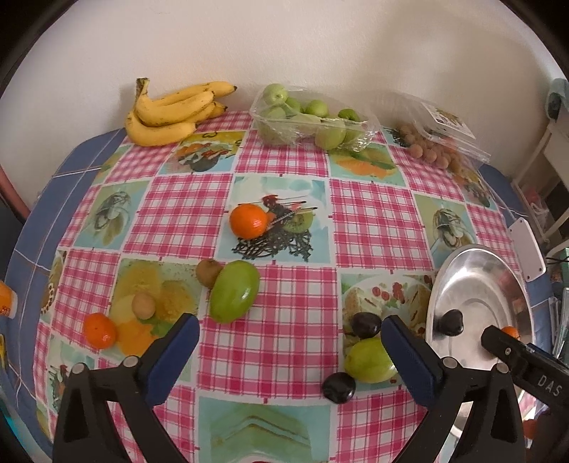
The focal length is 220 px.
Prompt: To start with the leftmost of the two items in the image, which should the arm pick up, the small orange at [248, 219] or the green fruit at [368, 362]?
Response: the small orange

Prompt: If the picture were rotated 90 degrees to the right, would the green fruit at [368, 362] sit above or below the tan round fruit at [143, 302]?
Response: below

Prompt: From the viewpoint of someone looking back toward the camera, is the small orange at [248, 219] right of the tan round fruit at [143, 302]?
Response: no

Prompt: If the items were numbered upward starting from the bottom of the picture, which of the green fruit at [368, 362] or the small orange at [248, 219] gets the smaller number?
Response: the green fruit

